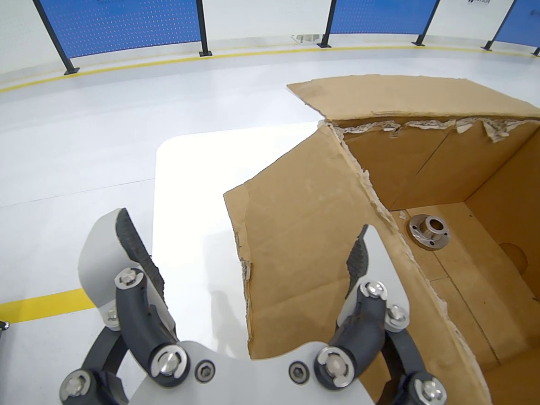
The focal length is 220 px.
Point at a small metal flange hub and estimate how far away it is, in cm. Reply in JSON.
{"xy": [429, 231], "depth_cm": 29.9}
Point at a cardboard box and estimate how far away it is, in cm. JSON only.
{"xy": [460, 151], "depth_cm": 25.4}
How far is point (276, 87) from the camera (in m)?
1.891
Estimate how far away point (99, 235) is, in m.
0.091
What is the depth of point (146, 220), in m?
1.108
